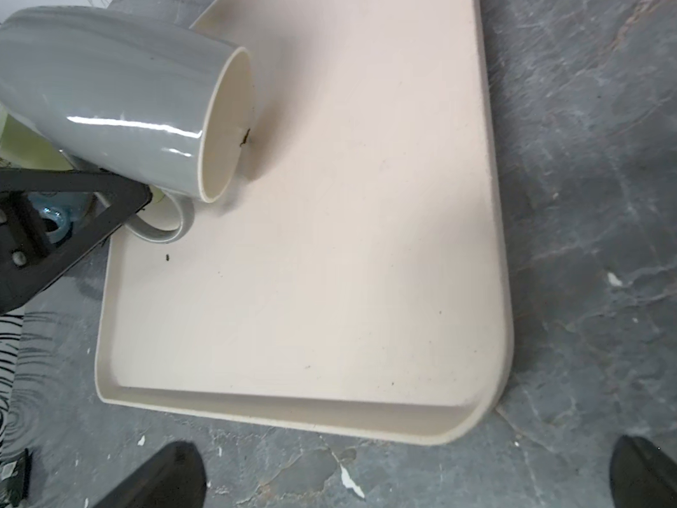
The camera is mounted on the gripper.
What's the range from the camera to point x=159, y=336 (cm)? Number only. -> 35.0
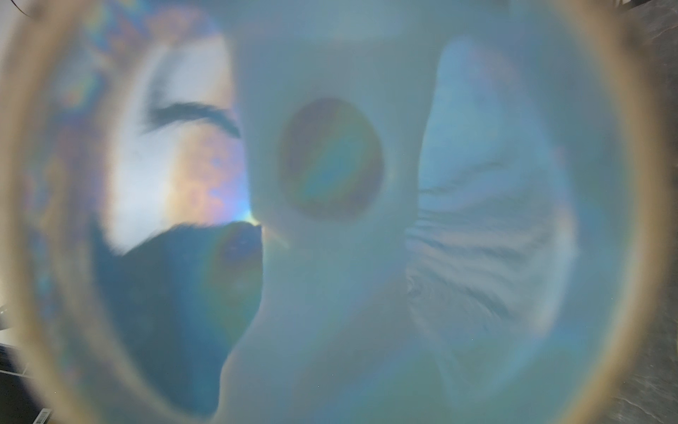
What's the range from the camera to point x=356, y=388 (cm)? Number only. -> 6.5
